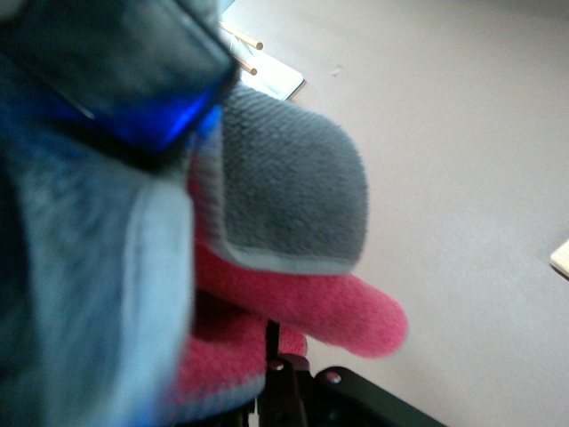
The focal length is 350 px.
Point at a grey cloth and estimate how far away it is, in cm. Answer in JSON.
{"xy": [283, 205], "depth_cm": 10.2}
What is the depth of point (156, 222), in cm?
7.6
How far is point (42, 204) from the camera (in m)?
0.068
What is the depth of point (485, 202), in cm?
42.8
